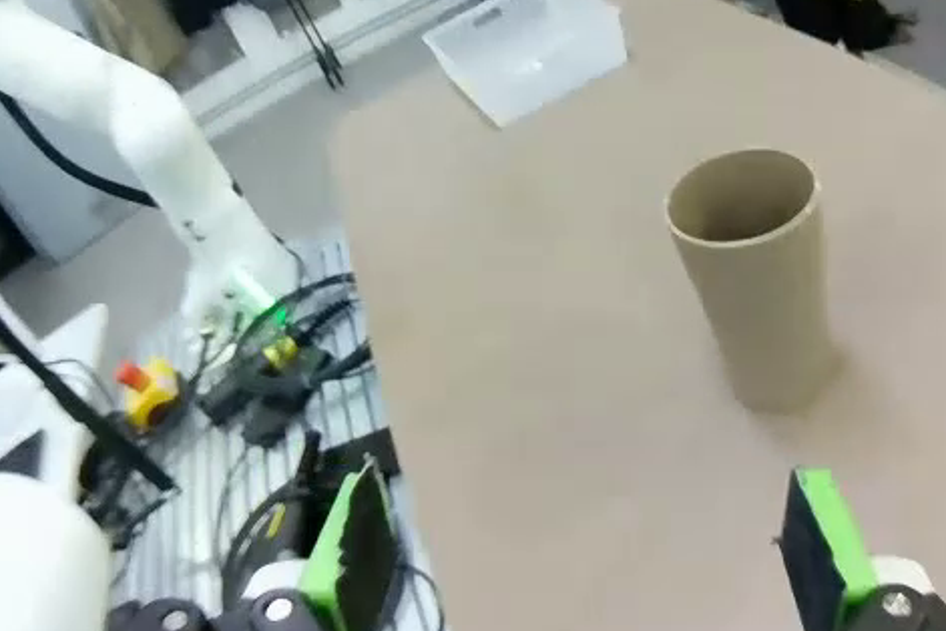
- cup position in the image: (754, 276)
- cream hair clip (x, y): Not in this picture
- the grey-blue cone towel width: Not in view
